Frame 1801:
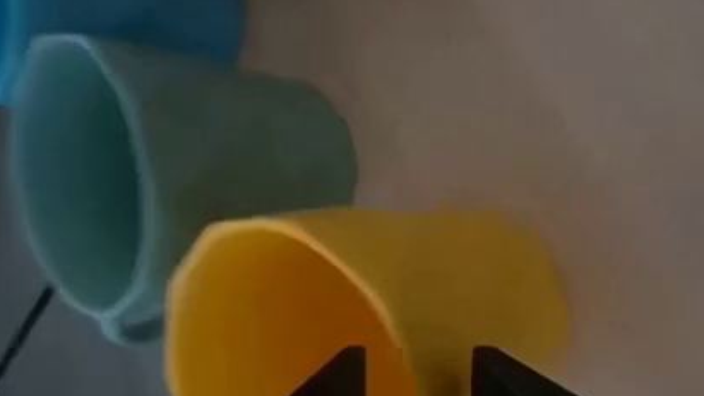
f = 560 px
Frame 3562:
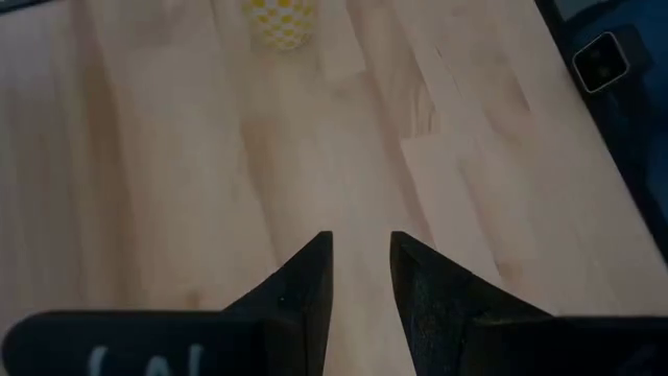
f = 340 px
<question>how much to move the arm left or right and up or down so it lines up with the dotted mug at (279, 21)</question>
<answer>Left by 5.8 centimeters, then up by 9.2 centimeters</answer>
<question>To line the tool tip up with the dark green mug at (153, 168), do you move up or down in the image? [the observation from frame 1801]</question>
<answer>Up</answer>
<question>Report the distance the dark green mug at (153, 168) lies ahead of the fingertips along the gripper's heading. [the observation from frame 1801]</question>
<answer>~5.1 centimeters</answer>
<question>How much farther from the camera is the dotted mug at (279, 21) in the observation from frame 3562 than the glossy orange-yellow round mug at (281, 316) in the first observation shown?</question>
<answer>11.1 centimeters</answer>
